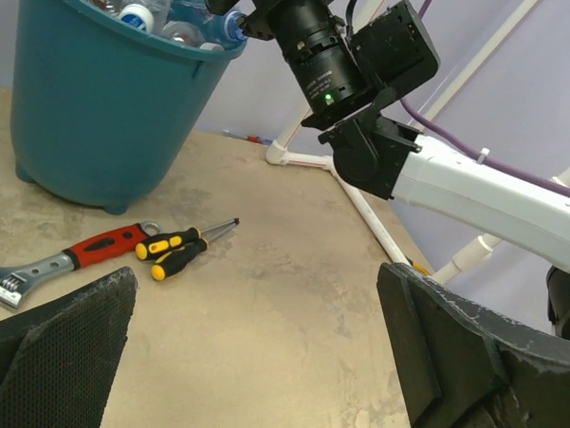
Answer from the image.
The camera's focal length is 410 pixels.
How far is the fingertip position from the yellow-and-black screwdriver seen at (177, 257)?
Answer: 41.2 cm.
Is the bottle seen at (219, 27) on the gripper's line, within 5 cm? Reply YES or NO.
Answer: NO.
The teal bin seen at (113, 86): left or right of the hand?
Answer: Left.
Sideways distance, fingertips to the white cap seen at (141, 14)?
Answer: Left 14.0 cm.
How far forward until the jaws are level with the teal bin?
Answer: 27.7 cm.
